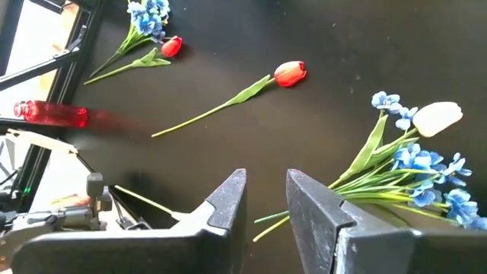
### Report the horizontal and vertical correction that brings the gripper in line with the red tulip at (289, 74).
right 2.0 inches; up 0.5 inches

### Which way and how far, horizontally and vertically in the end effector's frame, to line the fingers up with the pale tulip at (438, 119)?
right 8.7 inches; down 1.2 inches

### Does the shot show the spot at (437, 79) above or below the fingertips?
above

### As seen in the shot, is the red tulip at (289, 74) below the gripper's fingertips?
no

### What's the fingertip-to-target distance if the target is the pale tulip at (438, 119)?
11.6 inches

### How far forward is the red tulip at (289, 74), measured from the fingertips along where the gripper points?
11.5 inches

